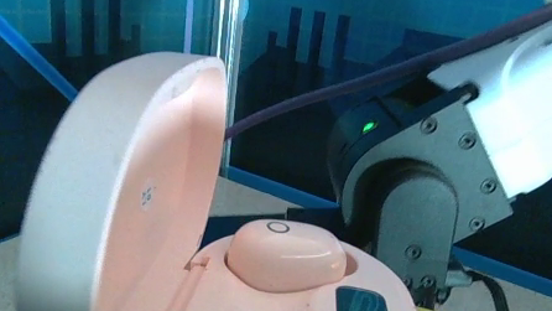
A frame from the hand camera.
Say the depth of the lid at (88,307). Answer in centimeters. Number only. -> 4.3
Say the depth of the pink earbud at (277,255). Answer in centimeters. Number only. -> 7.8
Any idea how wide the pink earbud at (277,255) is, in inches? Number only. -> 0.8
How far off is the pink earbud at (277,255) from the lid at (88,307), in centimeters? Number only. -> 3.9
